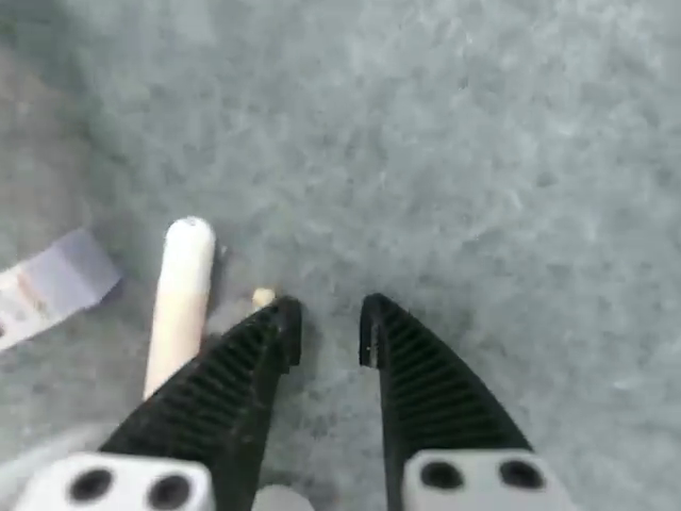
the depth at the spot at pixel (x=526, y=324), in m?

0.124 m

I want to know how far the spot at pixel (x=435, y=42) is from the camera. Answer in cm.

10.5 cm

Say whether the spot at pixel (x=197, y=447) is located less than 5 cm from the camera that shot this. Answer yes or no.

no

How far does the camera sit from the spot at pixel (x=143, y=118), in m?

0.113 m

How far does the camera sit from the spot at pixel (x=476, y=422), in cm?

8.7 cm

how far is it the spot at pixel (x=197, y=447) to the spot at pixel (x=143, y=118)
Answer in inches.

2.9 in

